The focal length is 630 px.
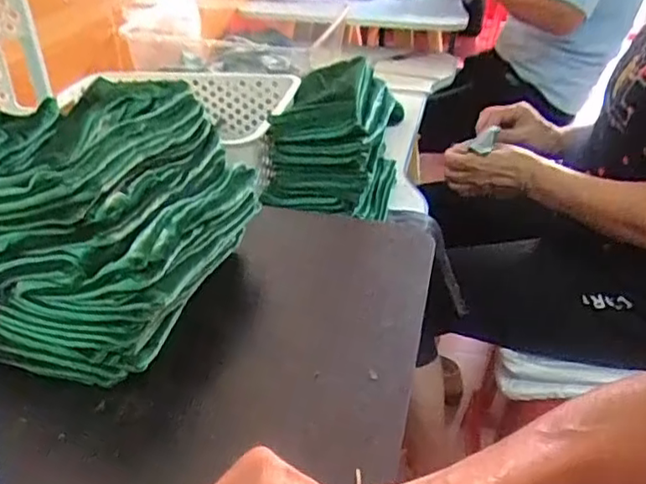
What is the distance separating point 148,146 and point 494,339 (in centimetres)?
61.2

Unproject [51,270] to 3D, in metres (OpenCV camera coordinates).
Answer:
(-0.166, 0.018, 0.384)

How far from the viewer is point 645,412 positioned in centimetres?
33.9

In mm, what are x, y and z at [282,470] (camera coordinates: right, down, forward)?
(-17, 98, 268)

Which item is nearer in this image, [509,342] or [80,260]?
[80,260]

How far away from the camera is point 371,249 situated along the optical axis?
566mm

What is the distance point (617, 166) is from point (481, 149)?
0.17 metres

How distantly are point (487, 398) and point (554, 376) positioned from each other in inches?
14.93

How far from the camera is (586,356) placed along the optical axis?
817 millimetres

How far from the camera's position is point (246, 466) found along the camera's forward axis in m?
0.27

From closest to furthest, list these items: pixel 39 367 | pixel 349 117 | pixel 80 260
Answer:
pixel 80 260 → pixel 39 367 → pixel 349 117

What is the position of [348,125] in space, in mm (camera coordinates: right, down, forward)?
(26, -119, 637)

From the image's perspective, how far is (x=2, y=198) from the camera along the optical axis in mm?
366

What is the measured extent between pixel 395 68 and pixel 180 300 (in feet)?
2.89

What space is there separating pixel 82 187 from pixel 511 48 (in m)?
1.14

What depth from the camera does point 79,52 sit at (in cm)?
106.5

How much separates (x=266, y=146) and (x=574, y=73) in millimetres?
944

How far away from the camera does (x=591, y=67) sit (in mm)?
1342

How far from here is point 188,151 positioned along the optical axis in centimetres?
46.8

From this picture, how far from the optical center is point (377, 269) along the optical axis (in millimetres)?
552

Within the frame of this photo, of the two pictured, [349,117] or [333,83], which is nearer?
[349,117]

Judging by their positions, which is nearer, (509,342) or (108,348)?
(108,348)

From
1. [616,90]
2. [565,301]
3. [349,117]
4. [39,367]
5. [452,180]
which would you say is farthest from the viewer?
[452,180]
